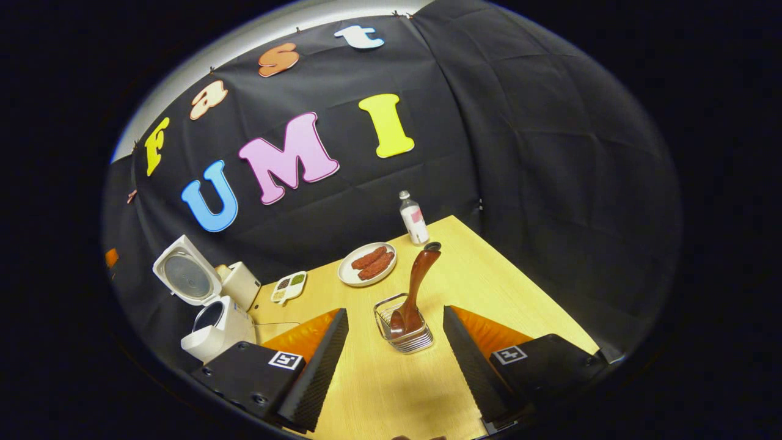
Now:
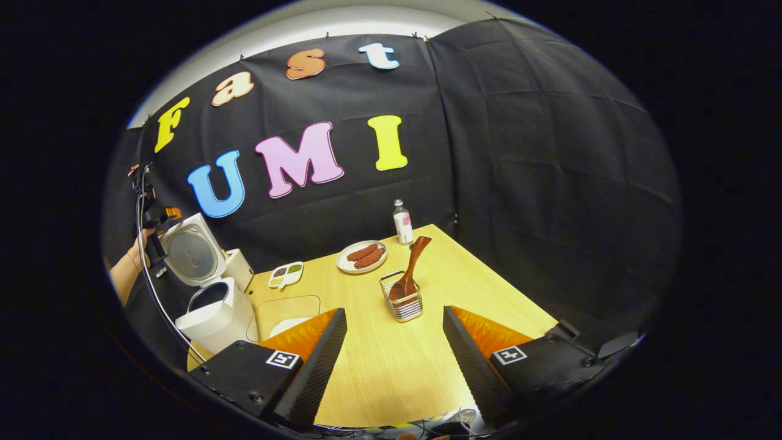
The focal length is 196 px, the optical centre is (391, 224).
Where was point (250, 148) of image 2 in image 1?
[233, 155]
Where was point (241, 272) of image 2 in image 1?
[244, 286]
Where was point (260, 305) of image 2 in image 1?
[262, 323]
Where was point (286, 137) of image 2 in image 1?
[269, 137]
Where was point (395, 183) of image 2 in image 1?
[403, 170]
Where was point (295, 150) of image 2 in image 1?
[281, 149]
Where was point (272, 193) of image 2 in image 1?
[265, 199]
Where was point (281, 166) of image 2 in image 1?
[268, 169]
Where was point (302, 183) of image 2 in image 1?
[294, 184]
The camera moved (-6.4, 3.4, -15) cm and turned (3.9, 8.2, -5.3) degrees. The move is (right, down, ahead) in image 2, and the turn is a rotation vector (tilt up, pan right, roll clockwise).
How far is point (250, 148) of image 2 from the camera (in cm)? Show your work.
Same point in image 1: (233, 155)
Lens distortion: too large to triangulate
Depth by eye ≈ 65.2 cm
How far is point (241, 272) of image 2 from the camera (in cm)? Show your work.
Same point in image 1: (244, 286)
Lens distortion: too large to triangulate
Depth by eye ≈ 65.7 cm
